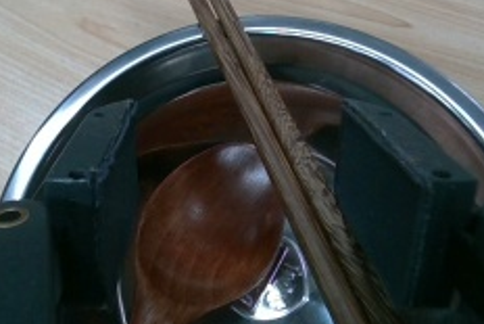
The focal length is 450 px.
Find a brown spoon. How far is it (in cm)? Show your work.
Location: (211, 222)
Edge pixels: (148, 198), (223, 304)
Apparent size = sqrt((223 - 148)**2 + (304 - 198)**2) = 130 px
True size ~ 3.9 cm
Depth = focal length * true size / apparent size = 450 * 3.9 / 130 = 13.5 cm
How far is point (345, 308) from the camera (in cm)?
8.0
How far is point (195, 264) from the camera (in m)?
0.128
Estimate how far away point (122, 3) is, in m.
0.227
